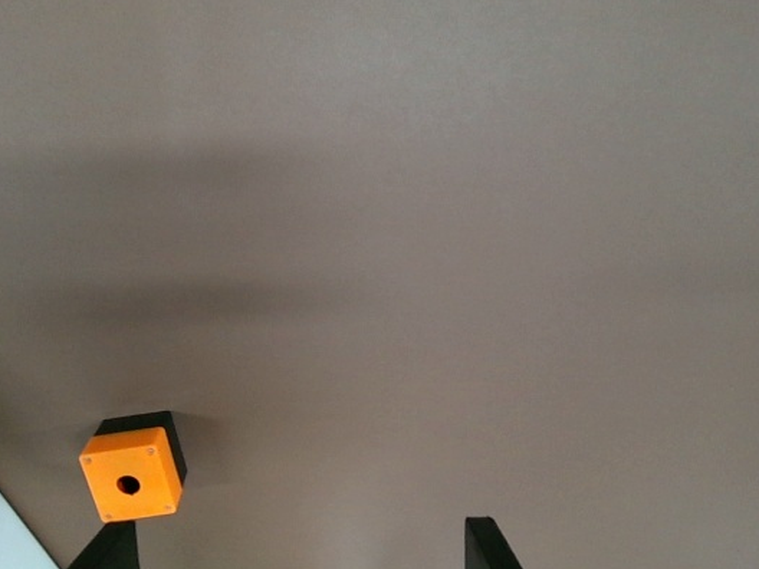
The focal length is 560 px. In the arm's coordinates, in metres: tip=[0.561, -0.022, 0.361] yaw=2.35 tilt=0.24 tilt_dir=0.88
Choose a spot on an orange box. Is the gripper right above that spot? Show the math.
Orange box: pixel (135, 479)
Spot straight below the gripper: (310, 249)
Offset right in the image ≈ -0.175 m
Offset up in the image ≈ -0.210 m
Image right, in the arm's axes = (cos(yaw), sin(yaw)) = (cos(2.35), sin(2.35)) = (-0.703, 0.711)
Image up, in the arm's axes = (-sin(yaw), cos(yaw)) = (-0.711, -0.703)
Move = offset right × image right + offset up × image up = -0.175 × (-0.703, 0.711) + (-0.210) × (-0.711, -0.703) = (0.272, 0.023) m
New position = tip + move = (0.561, -0.022) + (0.272, 0.023) = (0.833, 0.001) m
Length of the move = √(0.272² + 0.023²) = 0.273 m
Lined up (within 0.02 m)? 0.273 ≥ 0.02, so no
